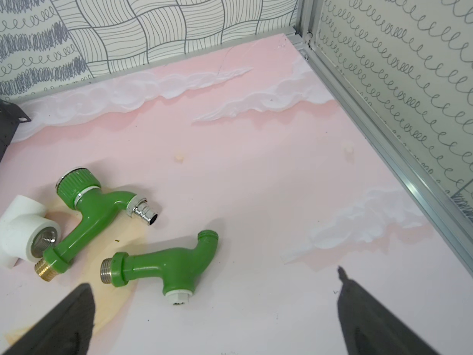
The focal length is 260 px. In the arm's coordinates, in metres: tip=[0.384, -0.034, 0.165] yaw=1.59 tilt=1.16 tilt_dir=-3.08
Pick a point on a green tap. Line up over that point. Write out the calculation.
Green tap: at (167, 263)
Going straight down, the gripper lands at: (233, 344)
Error right in the picture ≈ -0.055 m
Error up in the picture ≈ 0.053 m
Picture right, in the arm's axes = (cos(yaw), sin(yaw)) = (cos(1.59), sin(1.59)) = (-0.019, 1.000)
Picture up, in the arm's axes = (-sin(yaw), cos(yaw)) = (-1.000, -0.019)
Move = error right × picture right + error up × picture up = -0.055 × (-0.019, 1.000) + 0.053 × (-1.000, -0.019) = (-0.052, -0.056) m
New position = tip + move = (0.384, -0.034) + (-0.052, -0.056) = (0.332, -0.090) m
Distance to move = √((-0.052)² + (-0.056)²) = 0.076 m
Lined up to begin with (within 0.02 m)? 0.076 ≥ 0.02, so no
